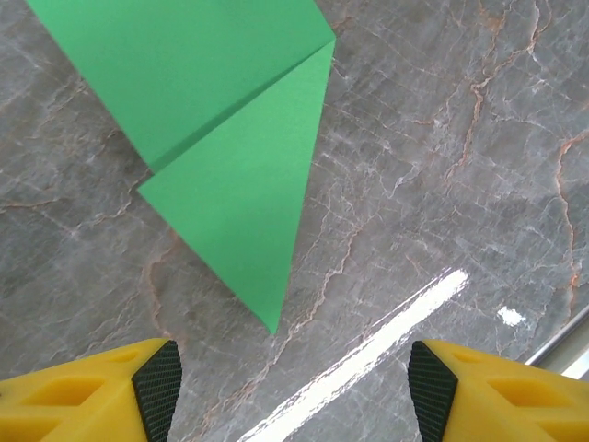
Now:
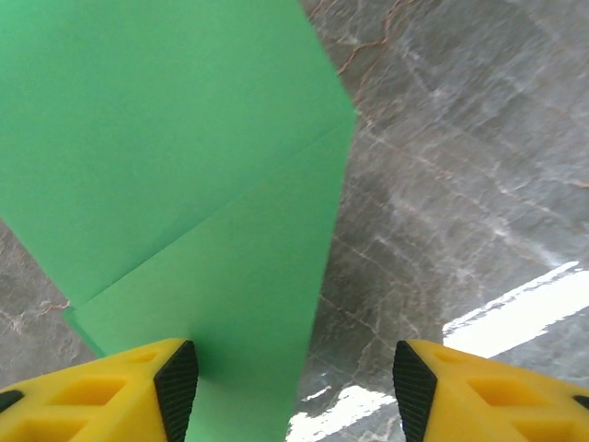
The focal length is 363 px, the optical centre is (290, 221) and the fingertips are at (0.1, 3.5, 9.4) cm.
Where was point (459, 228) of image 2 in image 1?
[366, 146]
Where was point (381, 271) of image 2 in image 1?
[328, 172]
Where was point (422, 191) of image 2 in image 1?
[345, 127]
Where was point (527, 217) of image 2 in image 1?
[398, 139]
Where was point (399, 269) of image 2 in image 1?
[337, 170]
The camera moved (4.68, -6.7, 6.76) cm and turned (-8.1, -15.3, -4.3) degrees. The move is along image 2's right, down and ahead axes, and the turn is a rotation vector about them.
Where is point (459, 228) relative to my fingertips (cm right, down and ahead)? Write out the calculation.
Match in image 1: (366, 146)
Lens distortion: small
With the camera's turn undone = (366, 146) rotated by (8.1, 15.3, 4.3) degrees = (491, 90)
Parallax in y = 90 - 228 = -138 px
Pixels from centre = 90 - 221 = -131 px
Depth = (focal length × move down - pixels from centre × move ahead) / parallax = (363 × (-6.7) - (-131) × 6.76) / (-138) = (-2432.1 - (-885.56)) / (-138) = -1546.54 / (-138) = 11.2 cm
Right of the camera = (x - centre x) × depth / focal length = (459 - 290) × 11.2 / 363 = 5.2 cm
Down from the camera = (y - centre y) × depth / focal length = (228 - 221) × 11.2 / 363 = 0.2 cm
Offset = (right, down, depth) - fingertips = (5.2, 0.2, 11.2) - (0.1, 3.5, 9.4) = (5.1, -3.3, 1.8) cm
Would closing now pinch that exact spot? no
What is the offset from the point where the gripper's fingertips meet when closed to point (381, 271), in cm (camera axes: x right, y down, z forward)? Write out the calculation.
Match in image 1: (328, 172)
Lens distortion: small
With the camera's turn undone = (328, 172) rotated by (8.1, 15.3, 4.3) degrees = (440, 120)
Parallax in y = 120 - 271 = -151 px
Pixels from centre = 120 - 221 = -101 px
Depth = (focal length × move down - pixels from centre × move ahead) / parallax = (363 × (-6.7) - (-101) × 6.76) / (-151) = (-2432.1 - (-682.76)) / (-151) = -1749.34 / (-151) = 11.6 cm
Right of the camera = (x - centre x) × depth / focal length = (381 - 290) × 11.6 / 363 = 2.9 cm
Down from the camera = (y - centre y) × depth / focal length = (271 - 221) × 11.6 / 363 = 1.6 cm
Offset = (right, down, depth) - fingertips = (2.9, 1.6, 11.6) - (0.1, 3.5, 9.4) = (2.8, -1.9, 2.2) cm
Would closing now pinch that exact spot? no
